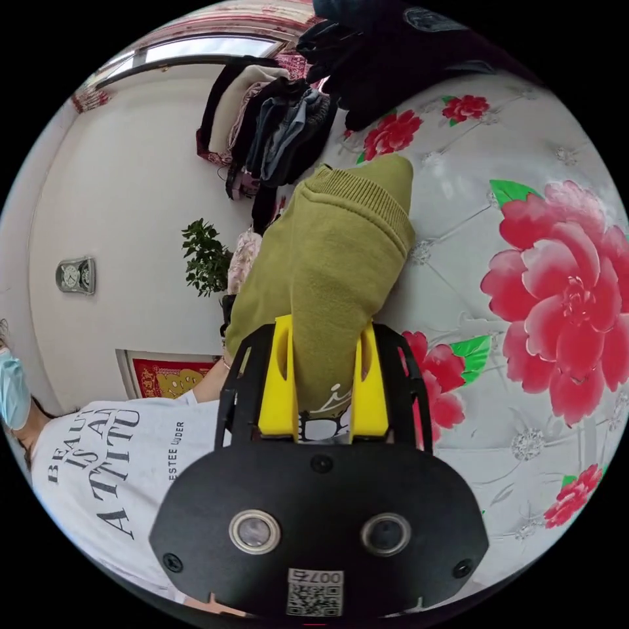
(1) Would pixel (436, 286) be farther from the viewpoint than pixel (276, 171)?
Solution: No
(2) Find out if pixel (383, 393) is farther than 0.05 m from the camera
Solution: Yes
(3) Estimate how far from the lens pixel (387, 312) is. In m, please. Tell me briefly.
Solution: It's roughly 0.227 m from the lens.
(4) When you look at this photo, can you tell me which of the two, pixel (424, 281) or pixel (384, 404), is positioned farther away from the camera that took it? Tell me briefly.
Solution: I think pixel (424, 281).
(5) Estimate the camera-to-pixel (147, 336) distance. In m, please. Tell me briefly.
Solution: 1.340 m, roughly.
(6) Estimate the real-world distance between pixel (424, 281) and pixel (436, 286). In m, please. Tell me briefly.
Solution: About 0.017 m.
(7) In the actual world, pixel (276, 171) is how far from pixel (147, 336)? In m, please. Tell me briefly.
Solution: Close to 1.780 m.
